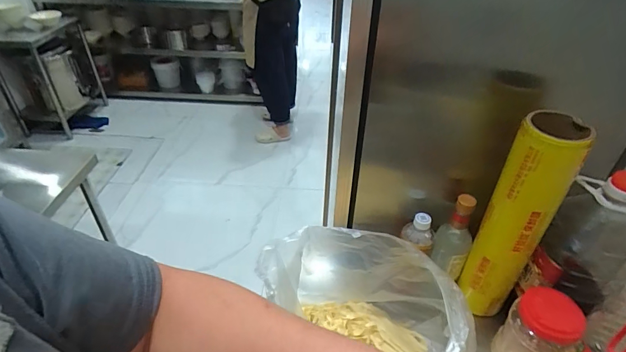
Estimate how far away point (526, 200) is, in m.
0.591
